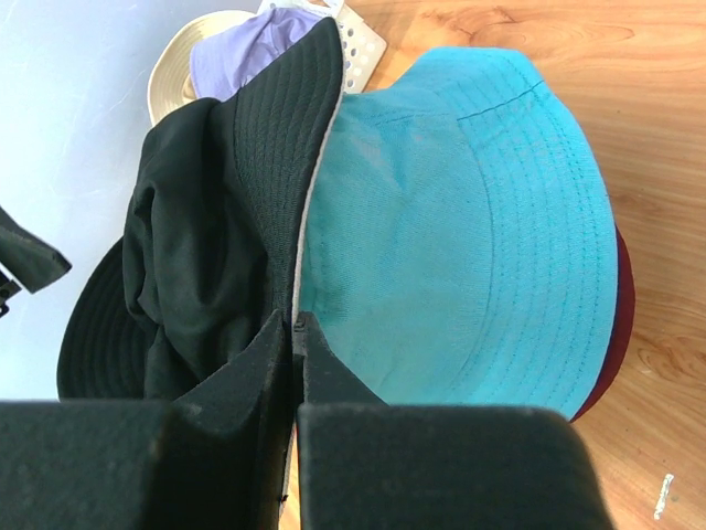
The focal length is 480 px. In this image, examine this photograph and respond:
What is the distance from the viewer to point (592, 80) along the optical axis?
364 mm

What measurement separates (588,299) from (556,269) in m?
0.017

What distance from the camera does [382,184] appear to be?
18.4 cm

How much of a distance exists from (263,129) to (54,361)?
33.47 inches

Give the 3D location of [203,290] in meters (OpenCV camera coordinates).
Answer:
(-0.056, 0.010, 0.174)

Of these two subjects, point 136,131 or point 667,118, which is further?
point 136,131

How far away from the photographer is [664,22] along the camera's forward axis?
0.337 m

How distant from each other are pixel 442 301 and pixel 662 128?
0.233 meters

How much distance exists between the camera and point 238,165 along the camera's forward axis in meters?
0.173

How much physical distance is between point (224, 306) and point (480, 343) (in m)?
0.105

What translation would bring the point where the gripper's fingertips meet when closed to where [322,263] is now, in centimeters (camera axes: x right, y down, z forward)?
(0.7, -1.9, 2.3)

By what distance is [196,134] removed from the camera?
181mm

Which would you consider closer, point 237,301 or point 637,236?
point 237,301

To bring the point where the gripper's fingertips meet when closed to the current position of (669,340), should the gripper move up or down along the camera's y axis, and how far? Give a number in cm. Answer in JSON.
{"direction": "down", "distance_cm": 2.6}

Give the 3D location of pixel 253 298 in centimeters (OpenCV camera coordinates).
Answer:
(-3.8, 1.3, 17.6)

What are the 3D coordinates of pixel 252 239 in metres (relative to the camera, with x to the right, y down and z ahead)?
(-0.038, -0.010, 0.174)

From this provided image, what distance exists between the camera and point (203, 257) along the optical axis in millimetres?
174

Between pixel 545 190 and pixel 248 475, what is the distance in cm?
17.8

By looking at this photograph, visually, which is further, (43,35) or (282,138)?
(43,35)

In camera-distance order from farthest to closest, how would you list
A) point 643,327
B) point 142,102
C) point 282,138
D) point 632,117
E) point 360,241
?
point 142,102 > point 632,117 > point 643,327 > point 360,241 > point 282,138

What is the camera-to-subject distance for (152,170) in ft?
0.579

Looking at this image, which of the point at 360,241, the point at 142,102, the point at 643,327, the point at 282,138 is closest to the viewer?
the point at 282,138

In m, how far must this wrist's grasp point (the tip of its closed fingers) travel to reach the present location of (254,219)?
0.044

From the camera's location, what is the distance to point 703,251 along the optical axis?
29.1 cm

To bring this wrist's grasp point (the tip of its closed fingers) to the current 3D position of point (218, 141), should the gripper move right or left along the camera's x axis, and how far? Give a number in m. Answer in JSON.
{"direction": "left", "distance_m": 0.035}

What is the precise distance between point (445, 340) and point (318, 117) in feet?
0.337

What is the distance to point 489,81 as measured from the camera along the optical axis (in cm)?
20.9
